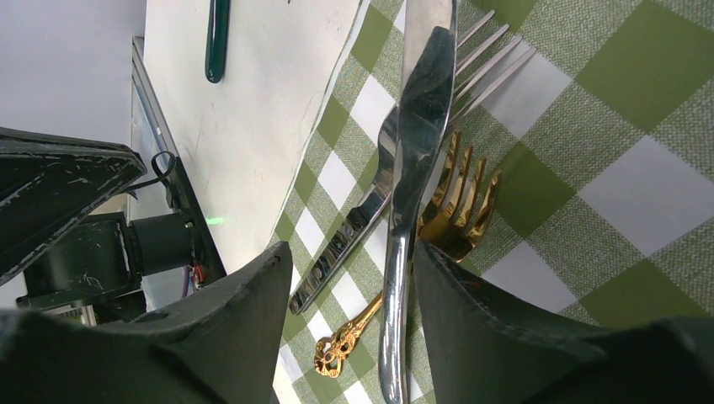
**Question:** Distance to the dark patterned handle at 354,227 exceeds distance to the gold fork at 460,202 by how much?
(a) 3.0 inches (b) 1.7 inches (c) 5.3 inches
**Answer:** b

**Question:** Find the distance between the silver knife at 417,127 and the camera.
(a) 5.0 inches (b) 2.5 inches
**Answer:** a

**Question:** Depth estimate for pixel 283,299, please.
(a) 7.2 inches (b) 5.1 inches
**Answer:** b

**Question:** Need depth of pixel 626,302 from the camera.
(a) 8.6 inches (b) 4.2 inches
**Answer:** b

**Question:** Taking depth into account, what's the distance between the dark patterned handle at 354,227 and the gold fork at 460,202?
(a) 5.2 inches (b) 2.4 inches
**Answer:** b

**Question:** How far does the camera sit from pixel 596,118?
(a) 4.2 inches (b) 2.6 inches
**Answer:** a

